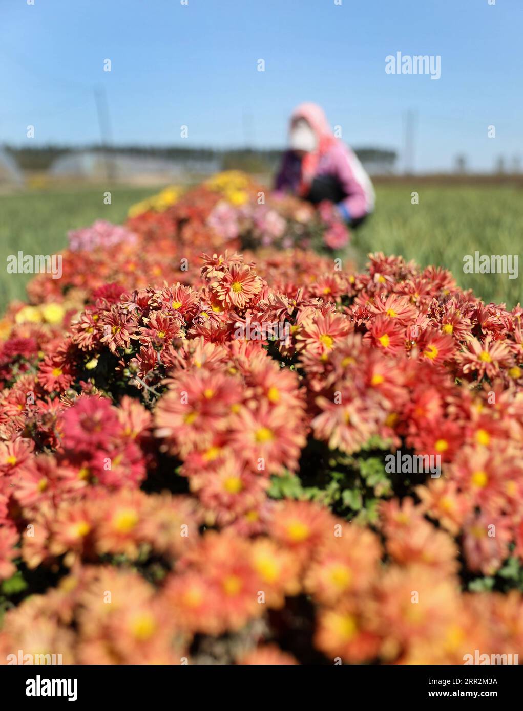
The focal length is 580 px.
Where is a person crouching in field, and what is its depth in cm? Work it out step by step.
Pixel: (323, 168)
Endpoints: (291, 115), (362, 220)
Apparent size = √((362 - 291)² + (220 - 115)²) = 127 px
True size ≈ 76.9 cm
Depth = focal length × true size / apparent size = 580 × 76.9 / 127 = 351.2 cm
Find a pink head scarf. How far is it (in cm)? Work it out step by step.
Pixel: (321, 136)
Endpoints: (305, 194), (314, 104)
Apparent size = √((314 - 305)² + (194 - 104)²) = 90 px
True size ≈ 54.7 cm
Depth = focal length × true size / apparent size = 580 × 54.7 / 90 = 352.5 cm
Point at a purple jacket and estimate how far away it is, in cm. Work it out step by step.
Pixel: (340, 171)
Endpoints: (281, 160), (373, 192)
Apparent size = √((373 - 281)² + (192 - 160)²) = 97 px
True size ≈ 57.5 cm
Depth = focal length × true size / apparent size = 580 × 57.5 / 97 = 343.8 cm
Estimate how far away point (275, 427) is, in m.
1.22
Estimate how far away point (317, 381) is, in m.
1.27
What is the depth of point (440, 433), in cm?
124.6
